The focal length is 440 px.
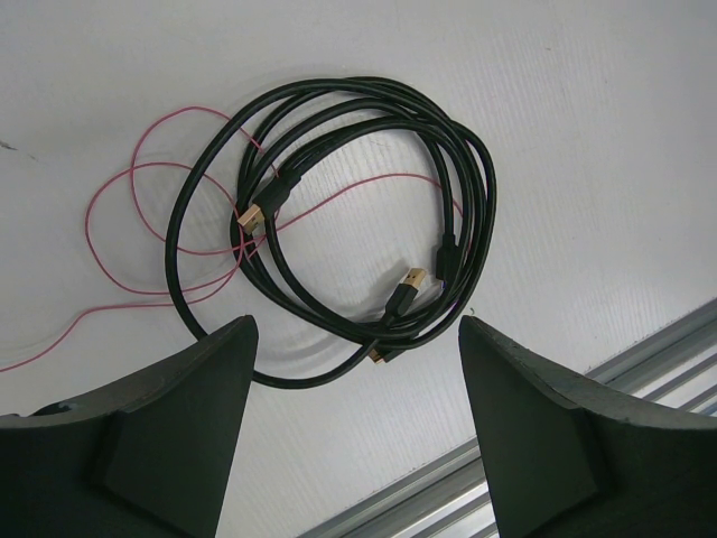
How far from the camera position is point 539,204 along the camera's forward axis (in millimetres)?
286

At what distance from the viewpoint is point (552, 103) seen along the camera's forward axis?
27.3 cm

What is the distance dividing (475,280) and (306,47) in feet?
0.53

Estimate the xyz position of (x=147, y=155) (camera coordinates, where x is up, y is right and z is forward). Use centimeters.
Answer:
(5.9, -10.5, 21.4)

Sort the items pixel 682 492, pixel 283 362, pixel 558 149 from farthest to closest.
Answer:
pixel 558 149, pixel 283 362, pixel 682 492

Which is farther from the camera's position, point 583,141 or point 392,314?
point 583,141

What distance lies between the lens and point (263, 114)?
225mm

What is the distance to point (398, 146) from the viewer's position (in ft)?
0.82

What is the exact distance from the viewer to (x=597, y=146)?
0.948 feet

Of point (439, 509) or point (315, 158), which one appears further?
point (439, 509)

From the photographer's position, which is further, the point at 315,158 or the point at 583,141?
the point at 583,141

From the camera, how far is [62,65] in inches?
7.76

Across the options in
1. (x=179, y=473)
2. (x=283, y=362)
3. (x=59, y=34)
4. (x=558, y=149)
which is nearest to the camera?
(x=179, y=473)

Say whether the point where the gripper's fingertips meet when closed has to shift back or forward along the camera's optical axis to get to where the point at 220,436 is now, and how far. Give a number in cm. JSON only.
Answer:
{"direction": "back", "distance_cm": 3.6}

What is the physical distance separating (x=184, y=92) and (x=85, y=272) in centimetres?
10.2

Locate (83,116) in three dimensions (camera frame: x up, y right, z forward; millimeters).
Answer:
(75, -130, 203)

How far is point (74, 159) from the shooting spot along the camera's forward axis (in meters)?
0.21

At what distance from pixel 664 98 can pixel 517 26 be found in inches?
4.93

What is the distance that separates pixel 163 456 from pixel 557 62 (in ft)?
0.97

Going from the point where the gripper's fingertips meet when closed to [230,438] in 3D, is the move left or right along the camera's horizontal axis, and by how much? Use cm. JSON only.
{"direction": "left", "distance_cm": 3.5}

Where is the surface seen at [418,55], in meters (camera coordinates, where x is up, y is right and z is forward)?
(0.122, 0.032, 0.243)

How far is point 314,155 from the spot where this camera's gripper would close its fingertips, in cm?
11.4

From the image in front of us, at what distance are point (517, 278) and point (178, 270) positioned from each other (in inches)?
8.24

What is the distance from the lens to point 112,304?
0.733ft

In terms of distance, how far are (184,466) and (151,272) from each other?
15.7cm

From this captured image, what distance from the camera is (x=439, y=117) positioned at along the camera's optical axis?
0.24 meters

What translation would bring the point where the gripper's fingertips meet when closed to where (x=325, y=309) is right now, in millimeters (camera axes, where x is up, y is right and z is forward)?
(-2, -18, 93)
